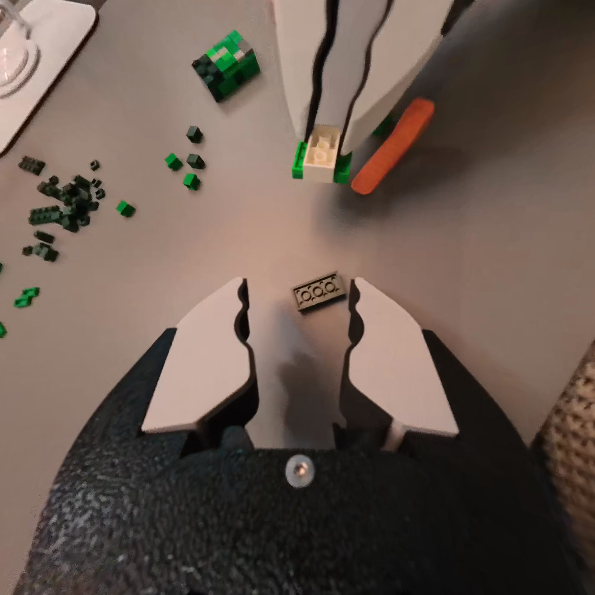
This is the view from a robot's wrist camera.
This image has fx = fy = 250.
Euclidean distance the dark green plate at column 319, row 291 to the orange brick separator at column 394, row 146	4.3 inches.
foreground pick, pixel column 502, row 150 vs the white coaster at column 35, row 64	Pixel column 502, row 150.
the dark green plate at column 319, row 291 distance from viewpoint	6.4 inches.
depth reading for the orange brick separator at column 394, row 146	6.6 inches.
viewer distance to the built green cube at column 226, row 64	8.2 inches.
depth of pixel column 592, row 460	5.1 inches.
